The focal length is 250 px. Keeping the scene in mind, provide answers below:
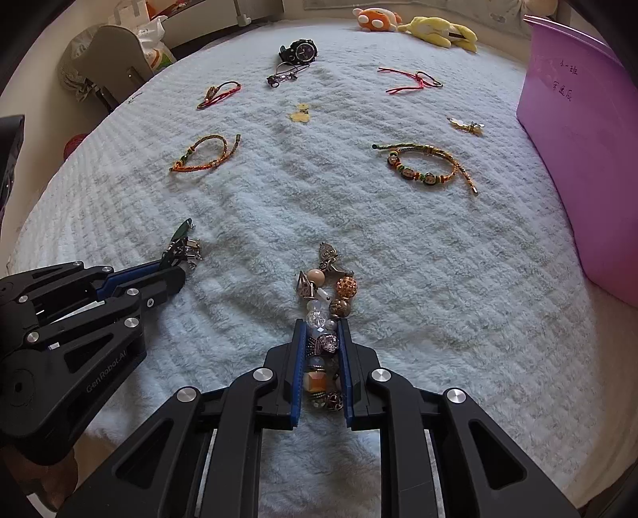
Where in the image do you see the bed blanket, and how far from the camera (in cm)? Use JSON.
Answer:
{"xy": [359, 238], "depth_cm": 14.5}

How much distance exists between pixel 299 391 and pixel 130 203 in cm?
23.8

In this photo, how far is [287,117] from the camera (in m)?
0.21

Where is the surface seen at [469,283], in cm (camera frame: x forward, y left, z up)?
(12.7, -8.9, -0.7)

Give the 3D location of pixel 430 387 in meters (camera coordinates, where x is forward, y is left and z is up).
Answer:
(0.105, -0.055, -0.058)

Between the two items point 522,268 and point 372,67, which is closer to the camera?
point 522,268

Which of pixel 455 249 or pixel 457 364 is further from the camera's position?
pixel 455 249

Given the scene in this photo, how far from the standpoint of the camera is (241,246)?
0.15m

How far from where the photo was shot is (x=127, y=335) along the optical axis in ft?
0.24

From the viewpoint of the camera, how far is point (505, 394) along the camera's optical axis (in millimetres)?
95

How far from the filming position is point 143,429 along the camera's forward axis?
0.04 metres

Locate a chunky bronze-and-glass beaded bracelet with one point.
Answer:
(328, 295)

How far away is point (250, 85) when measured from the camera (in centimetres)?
27.8

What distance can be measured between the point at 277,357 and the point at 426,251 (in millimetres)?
105

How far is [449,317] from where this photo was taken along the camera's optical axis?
12.0 centimetres

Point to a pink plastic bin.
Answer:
(577, 159)

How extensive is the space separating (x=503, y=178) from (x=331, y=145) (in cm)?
15.6

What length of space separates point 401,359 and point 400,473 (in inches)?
3.07

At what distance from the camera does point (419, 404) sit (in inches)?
2.58
